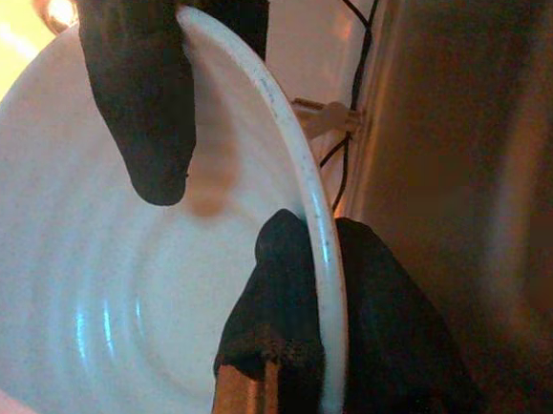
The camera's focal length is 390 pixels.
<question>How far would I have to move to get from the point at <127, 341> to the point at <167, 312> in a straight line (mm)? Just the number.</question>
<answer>24</answer>
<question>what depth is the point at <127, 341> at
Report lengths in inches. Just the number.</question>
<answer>6.3</answer>
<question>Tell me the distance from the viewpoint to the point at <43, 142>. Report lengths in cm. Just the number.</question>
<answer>15.1</answer>
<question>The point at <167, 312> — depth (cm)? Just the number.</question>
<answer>15.4</answer>
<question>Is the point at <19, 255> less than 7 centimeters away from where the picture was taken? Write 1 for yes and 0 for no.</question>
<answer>0</answer>
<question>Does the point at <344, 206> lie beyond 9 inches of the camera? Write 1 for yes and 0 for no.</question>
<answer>1</answer>
